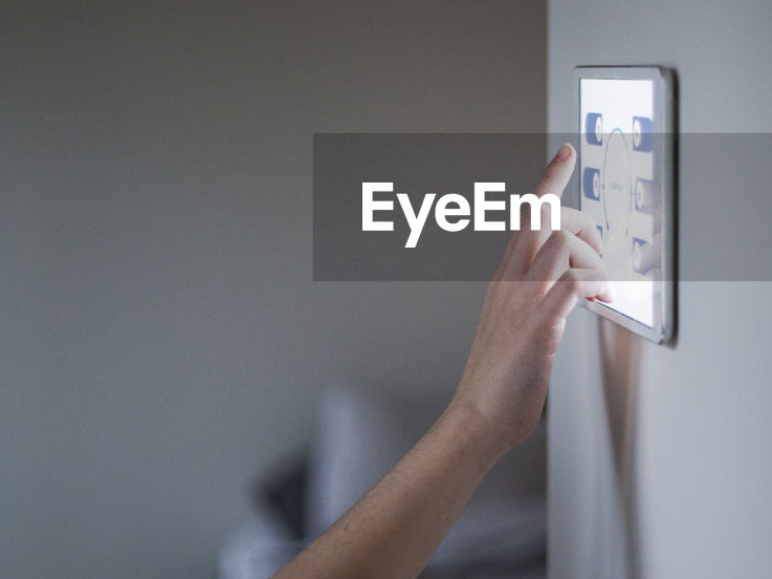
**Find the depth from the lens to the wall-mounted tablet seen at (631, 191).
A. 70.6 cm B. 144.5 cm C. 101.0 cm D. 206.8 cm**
C

